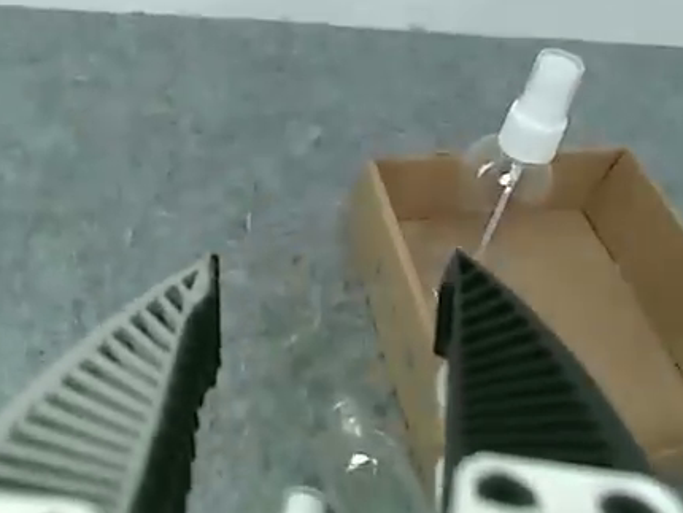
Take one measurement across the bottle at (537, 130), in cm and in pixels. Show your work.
Real span: about 7.6 cm
Edge pixels: (478, 211), (584, 69)
Span in pixels = sqrt((584 - 478)^2 + (211 - 69)^2) = 177 px
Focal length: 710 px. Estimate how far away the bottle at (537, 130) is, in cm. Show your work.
Depth = focal length * real span / span in pixels = 710 * 7.6 / 177 = 30.5 cm
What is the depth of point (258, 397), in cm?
31.0
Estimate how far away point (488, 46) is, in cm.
52.1
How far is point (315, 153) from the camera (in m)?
0.418
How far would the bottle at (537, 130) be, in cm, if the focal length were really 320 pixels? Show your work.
Depth = focal length * real span / span in pixels = 320 * 7.6 / 177 = 13.7 cm
